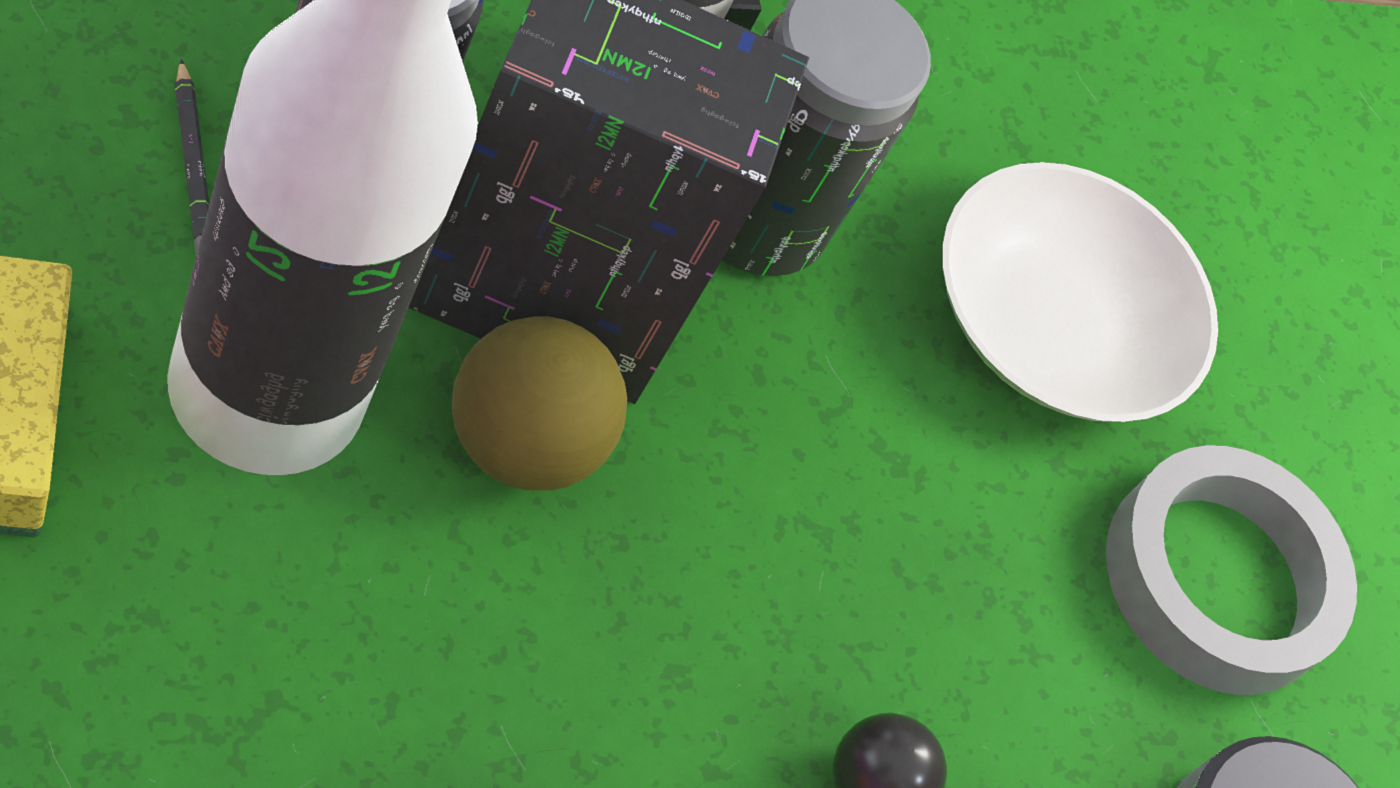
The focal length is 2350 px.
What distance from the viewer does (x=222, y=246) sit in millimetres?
785

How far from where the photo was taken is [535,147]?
83.7cm

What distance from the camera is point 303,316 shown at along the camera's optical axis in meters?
0.79

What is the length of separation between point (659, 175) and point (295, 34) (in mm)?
159

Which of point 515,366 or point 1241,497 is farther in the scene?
point 1241,497

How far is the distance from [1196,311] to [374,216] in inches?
17.31

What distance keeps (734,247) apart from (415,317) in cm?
13.9

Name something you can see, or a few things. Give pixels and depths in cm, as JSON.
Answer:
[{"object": "pencil", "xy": [192, 152], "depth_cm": 93.5}, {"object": "ball", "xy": [539, 403], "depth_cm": 86.4}]

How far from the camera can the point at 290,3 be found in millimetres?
996

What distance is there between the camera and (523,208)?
867mm

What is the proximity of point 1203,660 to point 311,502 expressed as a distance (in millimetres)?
364

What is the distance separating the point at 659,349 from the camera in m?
0.92

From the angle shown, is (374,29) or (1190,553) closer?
(374,29)

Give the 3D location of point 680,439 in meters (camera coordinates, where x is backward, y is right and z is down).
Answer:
(-0.950, -0.008, 0.018)

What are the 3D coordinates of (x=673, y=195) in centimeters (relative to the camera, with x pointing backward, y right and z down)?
(-83.8, -0.9, -7.1)

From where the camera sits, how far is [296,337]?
0.80 meters

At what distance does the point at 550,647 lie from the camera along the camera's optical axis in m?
0.89
